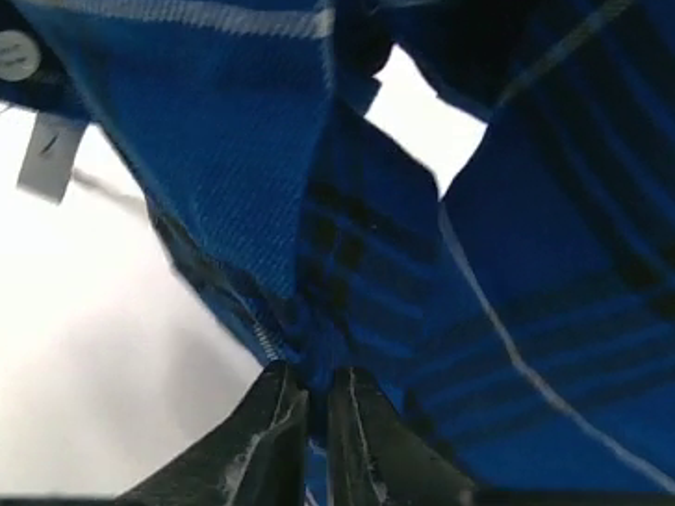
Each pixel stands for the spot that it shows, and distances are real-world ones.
The segment joining the spot at (x=599, y=338) and the spot at (x=442, y=128) has a length of 33.6 cm.
From the camera's viewpoint, the farther of the spot at (x=204, y=204) and the spot at (x=599, y=338) is the spot at (x=599, y=338).
From the lens, the spot at (x=56, y=380) is about 34.3 cm away.
The camera is separated from the spot at (x=442, y=128) by 48.2 cm.
As far as I can tell, the spot at (x=295, y=414) is 11.2 cm from the camera.
Seen from the camera, of the spot at (x=366, y=393) and the spot at (x=401, y=480) the further one is the spot at (x=366, y=393).
A straight line from the spot at (x=56, y=380) to the spot at (x=295, y=414) would be 26.6 cm long.
